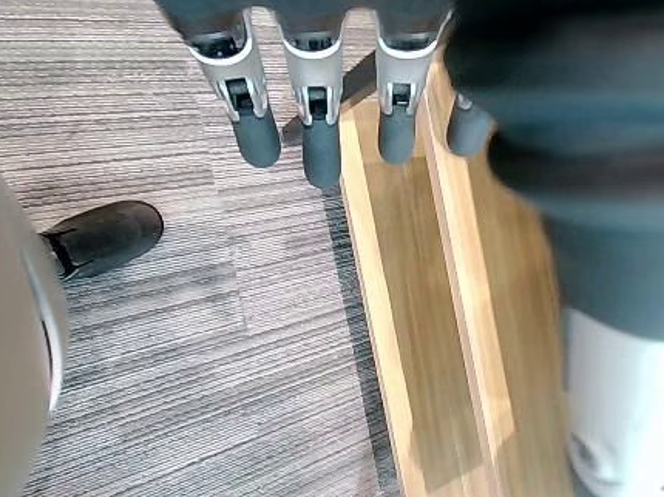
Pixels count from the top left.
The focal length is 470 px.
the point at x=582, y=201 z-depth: 2.2 in
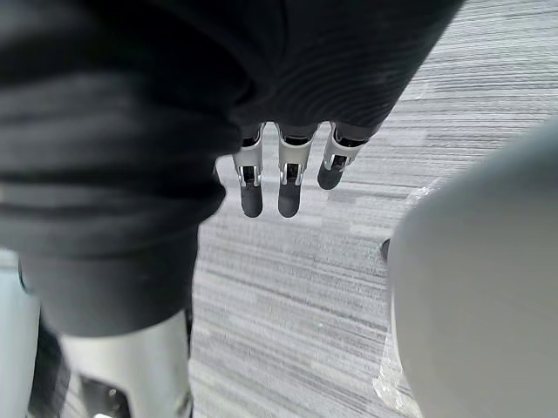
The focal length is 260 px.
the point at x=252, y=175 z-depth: 5.8 in
